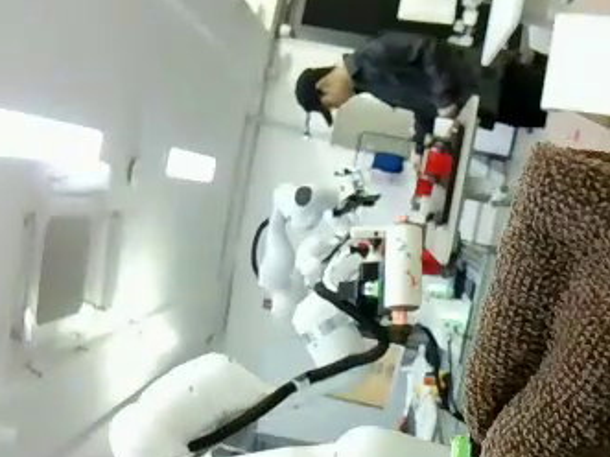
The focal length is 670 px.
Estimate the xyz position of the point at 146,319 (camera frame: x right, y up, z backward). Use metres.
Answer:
(-1.025, -0.572, -4.221)

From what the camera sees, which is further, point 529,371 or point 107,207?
point 107,207

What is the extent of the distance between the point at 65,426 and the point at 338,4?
169.30 inches

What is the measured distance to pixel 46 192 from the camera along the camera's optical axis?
284.0 centimetres

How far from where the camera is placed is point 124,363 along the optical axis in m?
3.979

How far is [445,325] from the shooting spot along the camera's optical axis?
2356 mm

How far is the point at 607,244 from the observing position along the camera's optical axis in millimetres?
92

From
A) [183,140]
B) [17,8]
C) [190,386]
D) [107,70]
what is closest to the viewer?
[190,386]

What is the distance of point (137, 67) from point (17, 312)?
1.500 m

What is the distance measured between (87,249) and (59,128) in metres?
0.718

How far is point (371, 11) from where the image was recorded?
589.1cm

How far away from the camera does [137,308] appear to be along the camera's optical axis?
4.029 meters

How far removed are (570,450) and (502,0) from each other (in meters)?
2.114

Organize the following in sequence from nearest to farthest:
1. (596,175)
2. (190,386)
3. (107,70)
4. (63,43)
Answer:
1. (596,175)
2. (190,386)
3. (63,43)
4. (107,70)

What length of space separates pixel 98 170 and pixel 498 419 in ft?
11.119

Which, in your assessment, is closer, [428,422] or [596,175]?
[596,175]

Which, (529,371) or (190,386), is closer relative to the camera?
(529,371)

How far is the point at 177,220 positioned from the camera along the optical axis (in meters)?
4.464

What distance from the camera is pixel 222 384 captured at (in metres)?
1.025

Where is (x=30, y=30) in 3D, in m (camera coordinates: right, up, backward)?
(-1.100, 0.797, -2.467)

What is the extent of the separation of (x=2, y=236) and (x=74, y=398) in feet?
3.888

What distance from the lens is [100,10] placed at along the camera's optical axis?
2.994 meters

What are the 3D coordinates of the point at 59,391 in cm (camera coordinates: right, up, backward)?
(-125.3, -80.0, -318.9)
